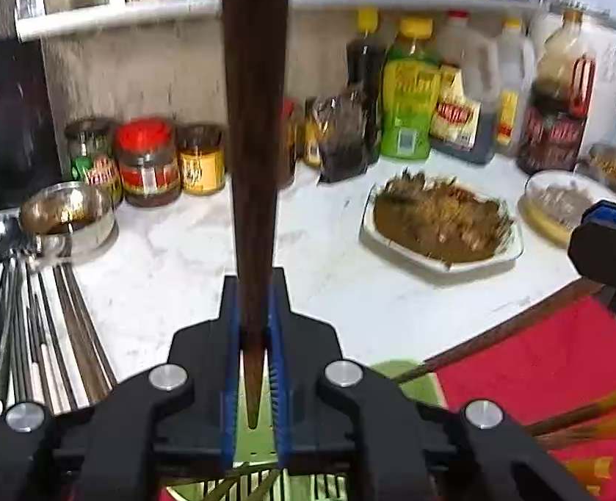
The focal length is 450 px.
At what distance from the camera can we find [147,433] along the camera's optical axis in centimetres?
6.6

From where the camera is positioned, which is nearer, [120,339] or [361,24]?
[120,339]

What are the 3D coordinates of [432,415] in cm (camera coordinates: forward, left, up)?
(7.9, -2.4, -3.1)

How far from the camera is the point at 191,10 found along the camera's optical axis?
16.70 inches

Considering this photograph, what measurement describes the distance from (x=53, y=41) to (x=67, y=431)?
592 millimetres

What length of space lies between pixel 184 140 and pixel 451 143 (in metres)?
0.458

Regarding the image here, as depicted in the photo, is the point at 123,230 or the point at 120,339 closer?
the point at 120,339

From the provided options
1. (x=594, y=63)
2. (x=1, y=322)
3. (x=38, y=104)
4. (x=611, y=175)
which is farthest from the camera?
(x=611, y=175)

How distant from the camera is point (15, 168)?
0.551 m

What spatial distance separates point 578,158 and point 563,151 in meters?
0.078

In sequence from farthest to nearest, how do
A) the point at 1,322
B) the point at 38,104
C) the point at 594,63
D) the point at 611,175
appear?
the point at 611,175, the point at 594,63, the point at 38,104, the point at 1,322

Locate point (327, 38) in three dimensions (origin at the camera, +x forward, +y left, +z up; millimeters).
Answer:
(641, -37, 322)

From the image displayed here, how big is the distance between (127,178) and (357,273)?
33.2 centimetres

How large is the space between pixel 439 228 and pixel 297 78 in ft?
1.043

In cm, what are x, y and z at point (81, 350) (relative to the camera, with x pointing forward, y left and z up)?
(40.2, 21.8, -10.6)

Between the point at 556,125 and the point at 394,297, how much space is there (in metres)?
0.432

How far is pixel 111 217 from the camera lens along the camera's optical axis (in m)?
0.525

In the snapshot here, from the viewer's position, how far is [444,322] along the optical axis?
46.9 cm

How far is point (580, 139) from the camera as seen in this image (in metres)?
0.673

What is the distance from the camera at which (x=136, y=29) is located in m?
0.523

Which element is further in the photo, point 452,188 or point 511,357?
point 452,188

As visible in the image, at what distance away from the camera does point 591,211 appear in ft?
0.386

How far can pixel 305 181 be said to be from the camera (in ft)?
2.278
